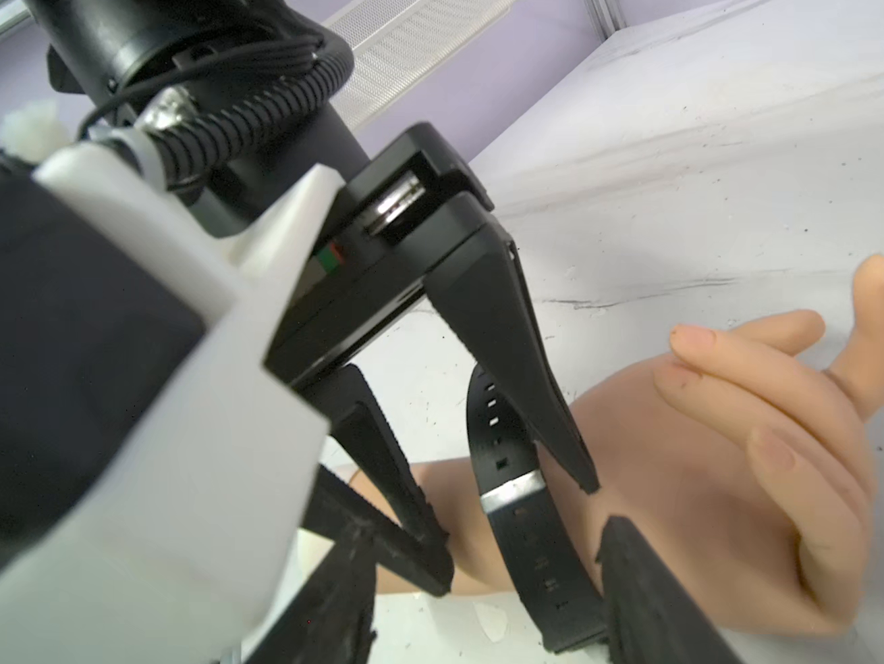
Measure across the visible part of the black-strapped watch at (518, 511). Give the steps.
Real size ≈ 2.0 cm
Edges: (490, 524), (550, 498)
Apparent size = √((550 - 490)² + (524 - 498)²) = 65 px
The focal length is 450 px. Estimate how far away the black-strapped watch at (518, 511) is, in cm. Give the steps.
Depth = focal length · real size / apparent size = 450 · 2.0 / 65 = 13.8 cm
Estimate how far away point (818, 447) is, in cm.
12.4
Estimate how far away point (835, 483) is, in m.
0.118
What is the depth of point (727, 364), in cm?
13.0
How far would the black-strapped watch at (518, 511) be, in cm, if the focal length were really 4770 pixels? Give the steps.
Depth = focal length · real size / apparent size = 4770 · 2.0 / 65 = 146.8 cm
